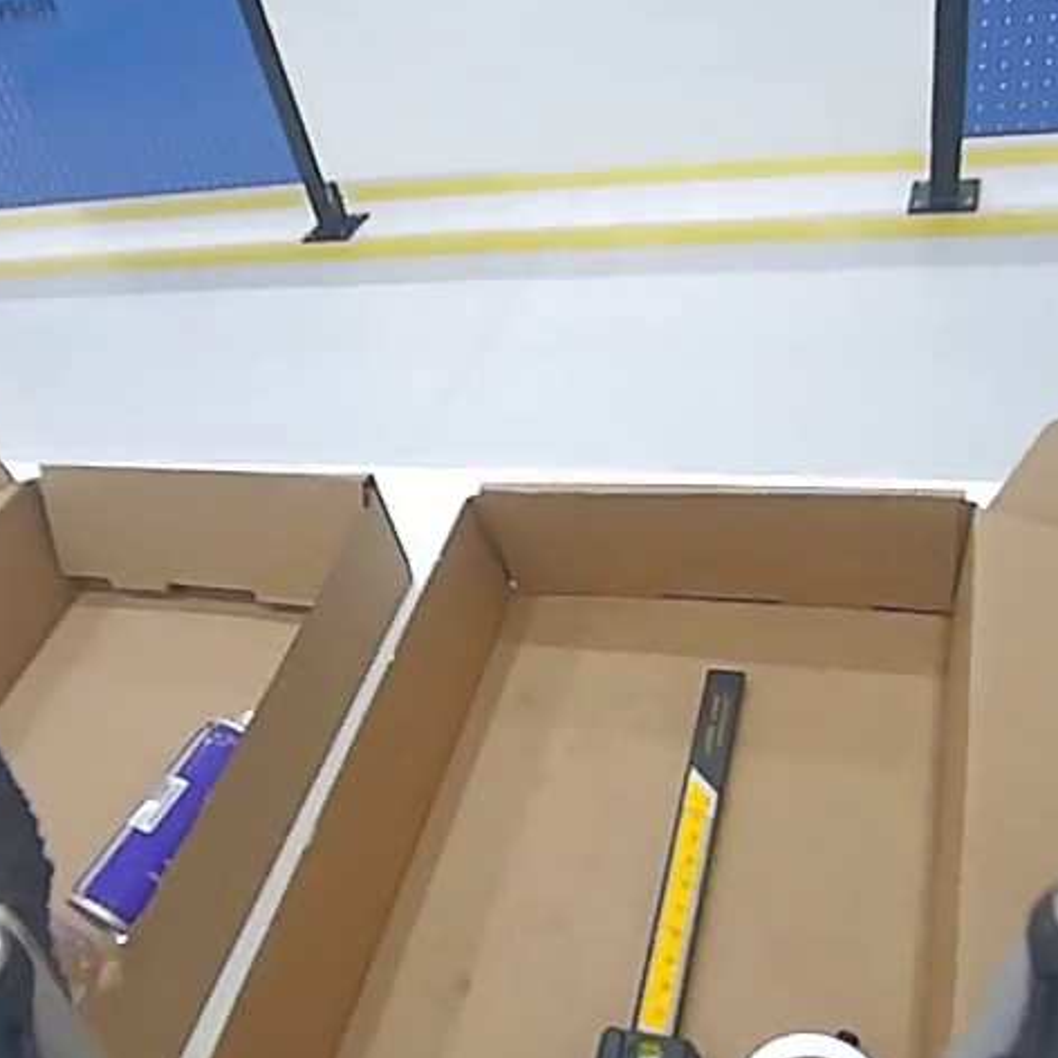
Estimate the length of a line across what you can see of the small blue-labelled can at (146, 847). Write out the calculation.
Physical size ≈ 9.9 cm
Endpoints: (93, 921), (244, 715)
Apparent size = √((244 − 93)² + (921 − 715)²) = 255 px
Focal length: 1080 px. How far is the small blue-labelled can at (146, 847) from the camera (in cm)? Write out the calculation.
Depth = focal length × physical size ÷ apparent size = 1080 × 9.9 ÷ 255 = 41.9 cm
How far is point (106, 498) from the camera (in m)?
0.561
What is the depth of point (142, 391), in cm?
246.0
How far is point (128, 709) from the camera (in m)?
0.534
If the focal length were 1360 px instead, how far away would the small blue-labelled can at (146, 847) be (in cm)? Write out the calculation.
Depth = focal length × physical size ÷ apparent size = 1360 × 9.9 ÷ 255 = 52.8 cm
